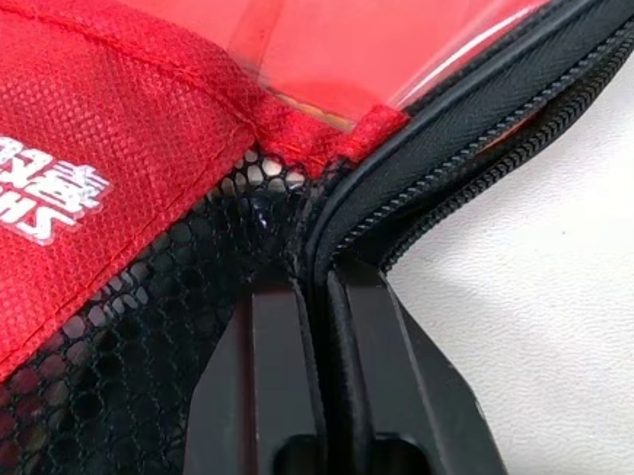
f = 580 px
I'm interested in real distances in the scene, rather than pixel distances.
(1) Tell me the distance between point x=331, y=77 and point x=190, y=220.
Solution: about 0.045 m
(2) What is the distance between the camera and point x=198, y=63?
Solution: about 0.106 m
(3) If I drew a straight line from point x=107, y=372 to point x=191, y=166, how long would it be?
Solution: about 0.037 m
